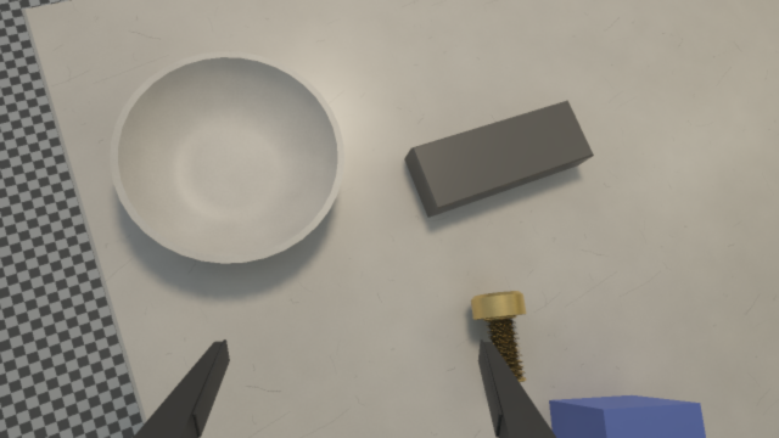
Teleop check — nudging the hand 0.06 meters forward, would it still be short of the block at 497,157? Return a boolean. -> true
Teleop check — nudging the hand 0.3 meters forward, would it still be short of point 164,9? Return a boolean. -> false
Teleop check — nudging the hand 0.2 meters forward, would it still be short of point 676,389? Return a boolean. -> false
